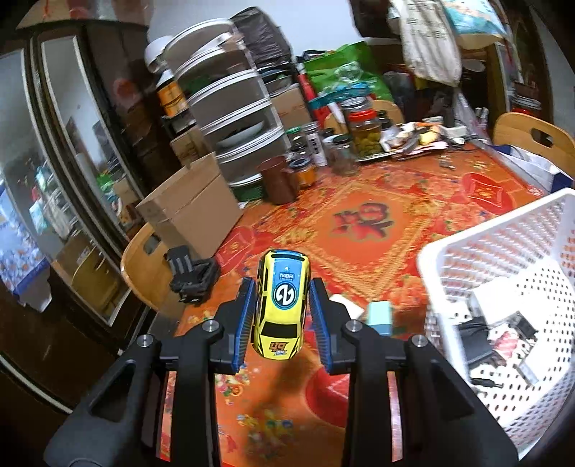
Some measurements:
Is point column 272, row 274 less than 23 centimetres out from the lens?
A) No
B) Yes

B

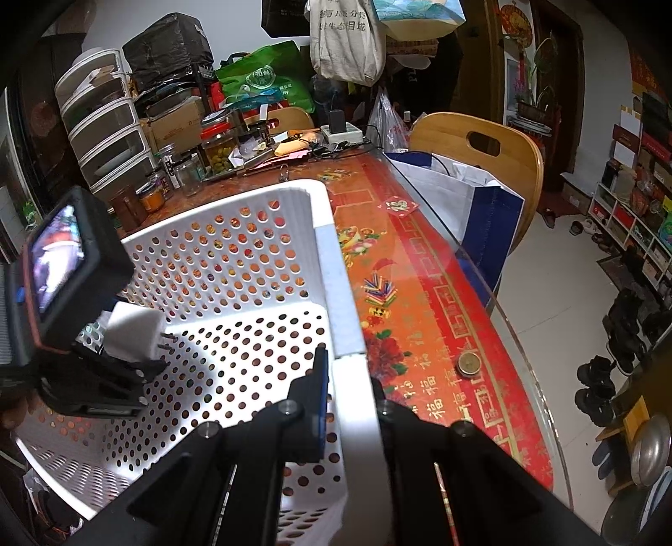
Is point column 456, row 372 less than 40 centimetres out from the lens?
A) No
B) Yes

B

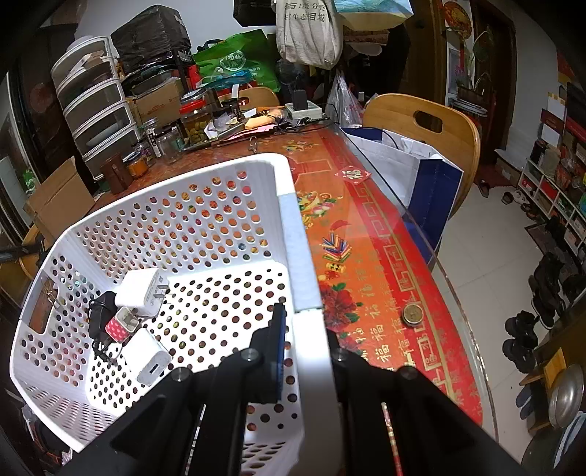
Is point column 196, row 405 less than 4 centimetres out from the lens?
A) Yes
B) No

B

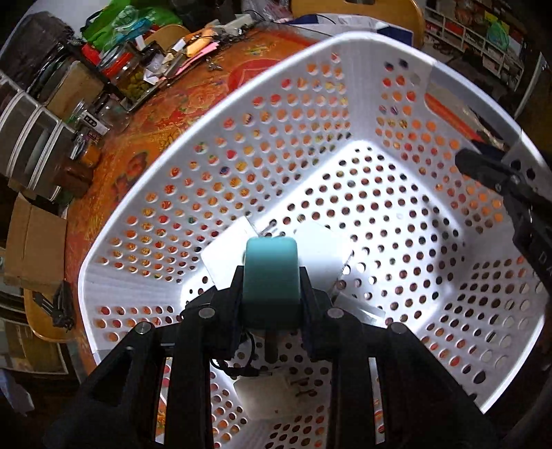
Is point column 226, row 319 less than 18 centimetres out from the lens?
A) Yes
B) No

A

